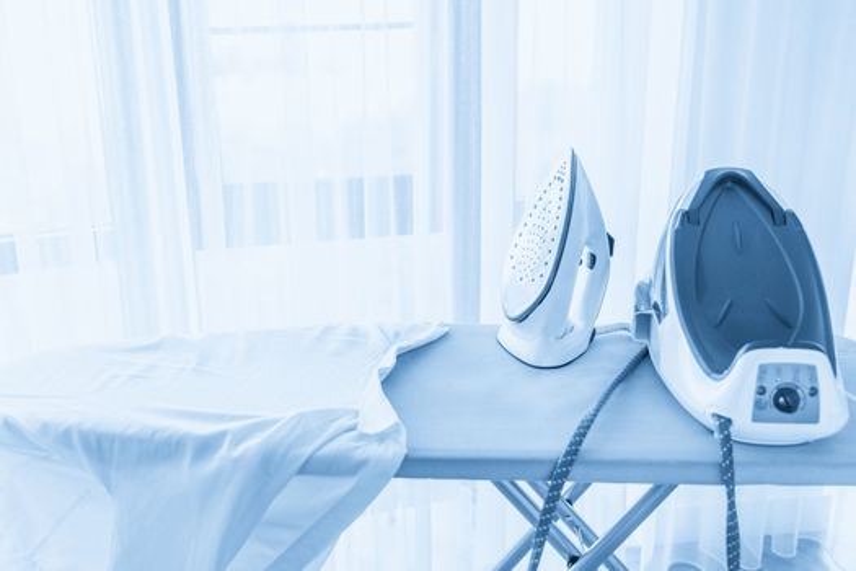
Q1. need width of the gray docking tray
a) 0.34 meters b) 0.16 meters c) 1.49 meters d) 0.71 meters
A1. b

